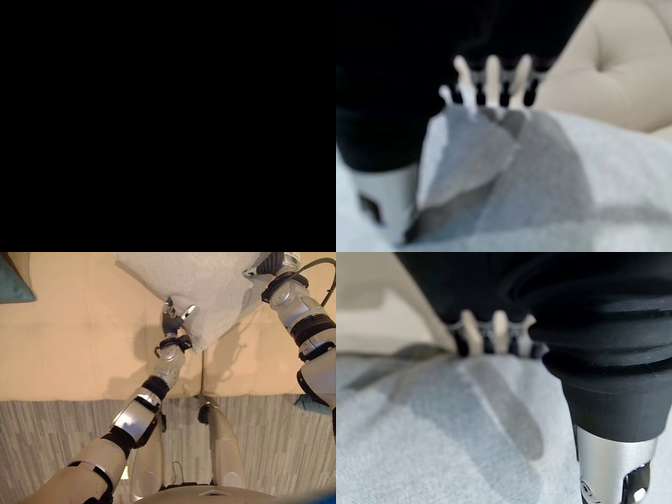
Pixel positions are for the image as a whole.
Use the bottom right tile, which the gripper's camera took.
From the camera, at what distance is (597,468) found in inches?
2.86

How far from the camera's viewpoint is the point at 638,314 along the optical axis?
4.6cm

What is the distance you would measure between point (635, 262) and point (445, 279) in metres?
0.076

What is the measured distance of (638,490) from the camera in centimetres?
7.1

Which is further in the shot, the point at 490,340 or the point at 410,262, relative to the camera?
the point at 490,340

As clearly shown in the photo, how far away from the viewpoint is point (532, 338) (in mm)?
71

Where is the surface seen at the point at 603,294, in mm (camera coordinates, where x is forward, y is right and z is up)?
(46, 27, 26)

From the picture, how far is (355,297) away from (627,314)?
0.201 meters

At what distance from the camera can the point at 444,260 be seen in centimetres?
6.7

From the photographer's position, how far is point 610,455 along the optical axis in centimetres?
6.8

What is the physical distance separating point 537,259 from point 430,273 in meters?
0.052

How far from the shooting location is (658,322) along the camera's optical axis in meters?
0.044

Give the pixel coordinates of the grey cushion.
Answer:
[430, 441]

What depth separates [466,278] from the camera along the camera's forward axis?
7.7 centimetres

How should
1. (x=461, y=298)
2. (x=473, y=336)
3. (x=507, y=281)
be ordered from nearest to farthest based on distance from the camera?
(x=507, y=281) < (x=461, y=298) < (x=473, y=336)

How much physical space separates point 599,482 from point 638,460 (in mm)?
19

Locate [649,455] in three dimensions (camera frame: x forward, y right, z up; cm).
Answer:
(6.7, 5.8, -2.8)

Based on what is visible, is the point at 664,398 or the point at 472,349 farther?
the point at 472,349
